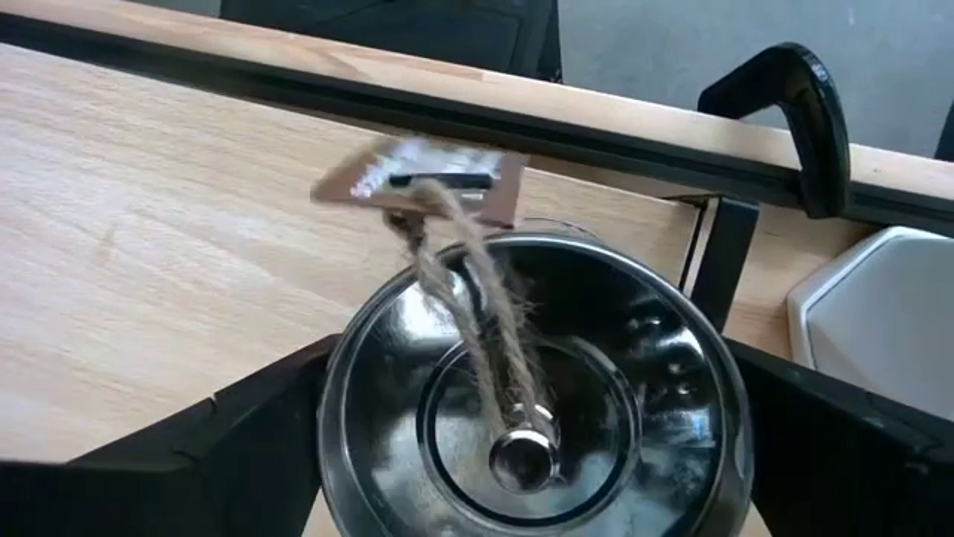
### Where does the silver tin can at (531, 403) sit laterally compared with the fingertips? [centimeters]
Left 0.3 centimetres.

